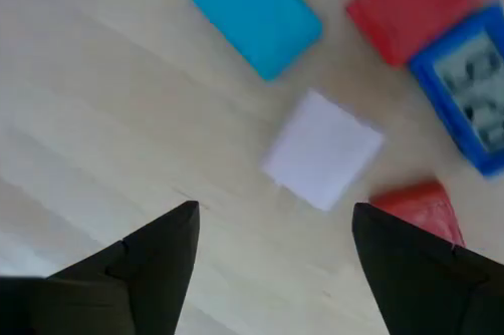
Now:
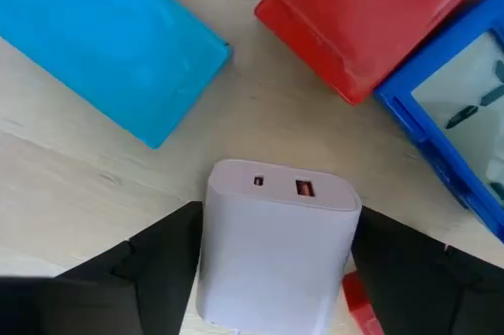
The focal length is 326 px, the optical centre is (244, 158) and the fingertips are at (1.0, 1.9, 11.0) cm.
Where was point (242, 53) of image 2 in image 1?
[329, 30]
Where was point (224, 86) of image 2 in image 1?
[315, 52]
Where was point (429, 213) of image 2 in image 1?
[437, 160]
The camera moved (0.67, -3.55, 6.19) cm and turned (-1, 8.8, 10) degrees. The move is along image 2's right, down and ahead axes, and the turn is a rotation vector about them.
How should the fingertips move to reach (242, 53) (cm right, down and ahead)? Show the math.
Match in image 1: (329, 30)
Lens distortion: small
Corrected for the turn = (329, 30) rotated by (1, -8.8, -10) degrees = (254, 18)
Shift in y = 18 − 53 = -35 px
Pixels from centre = 18 − 158 = -140 px
Depth = (focal length × move down − pixels from centre × move ahead) ÷ shift = (326 × (-3.55) − (-140) × 6.19) ÷ (-35) = (-1157.3 − (-866.6)) ÷ (-35) = -290.7 ÷ (-35) = 8.3 cm
Right of the camera = (x − centre x) × depth ÷ focal length = (242 − 244) × 8.3 ÷ 326 = -0.1 cm
Down from the camera = (y − centre y) × depth ÷ focal length = (53 − 158) × 8.3 ÷ 326 = -2.7 cm
Offset = (right, down, depth) − fingertips = (-0.1, -2.7, 8.3) − (1.0, 1.9, 11.0) = (-1.1, -4.6, -2.7) cm
If I closed now, would that point be between the fingertips? no
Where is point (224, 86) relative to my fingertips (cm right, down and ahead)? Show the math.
Match in image 1: (315, 52)
Lens distortion: small
Corrected for the turn = (315, 52) rotated by (1, -8.8, -10) degrees = (245, 41)
Shift in y = 41 − 86 = -45 px
Pixels from centre = 41 − 158 = -117 px
Depth = (focal length × move down − pixels from centre × move ahead) ÷ shift = (326 × (-3.55) − (-117) × 6.19) ÷ (-45) = (-1157.3 − (-724.23)) ÷ (-45) = -433.07 ÷ (-45) = 9.6 cm
Right of the camera = (x − centre x) × depth ÷ focal length = (224 − 244) × 9.6 ÷ 326 = -0.6 cm
Down from the camera = (y − centre y) × depth ÷ focal length = (86 − 158) × 9.6 ÷ 326 = -2.1 cm
Offset = (right, down, depth) − fingertips = (-0.6, -2.1, 9.6) − (1.0, 1.9, 11.0) = (-1.6, -4.0, -1.4) cm
If I closed now, would that point be between the fingertips? no
